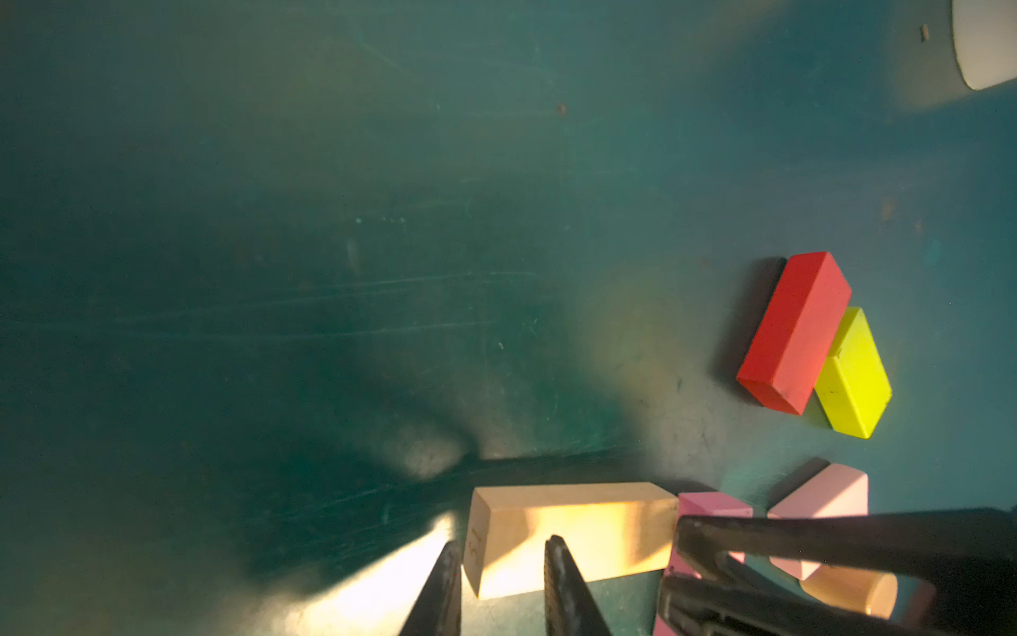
**Which object lies further away from the lens, the free tan block at <616, 522> or the red block at <792, 341>?**
red block

**open gripper how much for the red block at <792, 341>? (in mm) Roughly is fine. Just the number.**
31

